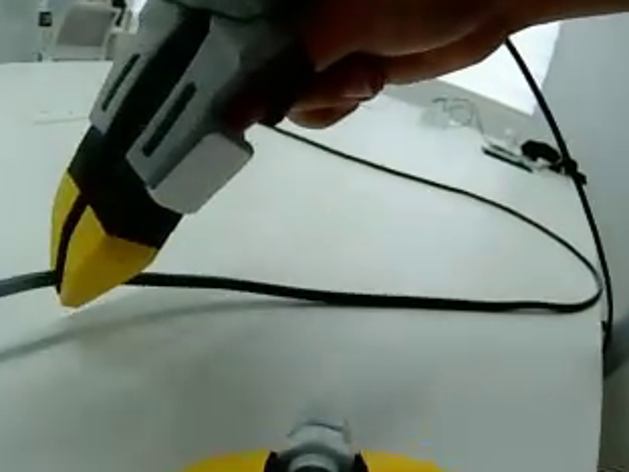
- Compute the norm of the vector from the spot at pixel column 424, row 376 to the small grey gland at column 311, row 456. In cm, please. Leave out the unit.
= 10.4
- From the camera's viewpoint, is the spot at pixel column 462, row 25 closer in than the small grey gland at column 311, row 456? Return a boolean.
= false
- How far is the spot at pixel column 625, row 85 from me, looking through this camera? In cm, please. Leave out the unit.
= 168.9
- Tell me the distance from the camera to the spot at pixel column 313, row 136. In cm, please. Leave out the unit.
= 65.9
- If I'm looking through this camera, how far away is the spot at pixel column 101, row 232? In cm, please. Leave out the unit.
= 12.7
- How far away from the viewer does the spot at pixel column 424, row 376 sit? In cm, please. Leave out the unit.
= 19.7
- Give the depth of the spot at pixel column 1, row 313 relative to the camera. In cm, please. Leave out the unit.
= 15.1
- Can you tell how far the spot at pixel column 232, row 378 is from the camera? In cm, please. Leave out the unit.
= 16.5
